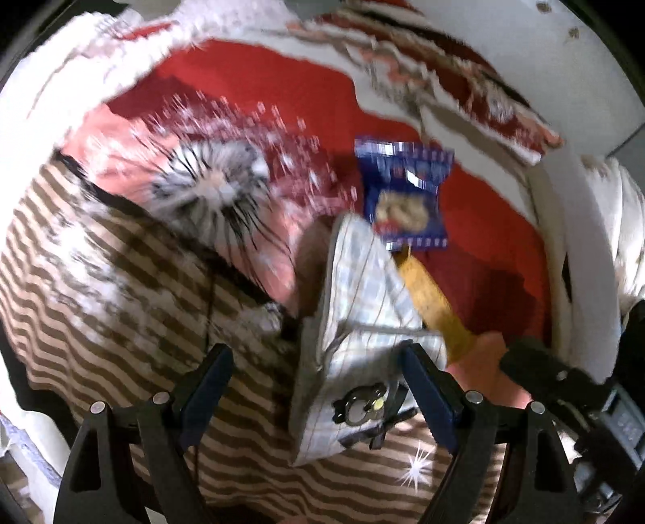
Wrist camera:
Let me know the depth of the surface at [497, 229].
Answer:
0.193 m
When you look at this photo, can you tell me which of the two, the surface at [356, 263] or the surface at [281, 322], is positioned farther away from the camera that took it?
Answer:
the surface at [281, 322]
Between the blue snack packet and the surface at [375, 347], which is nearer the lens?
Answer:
the surface at [375, 347]
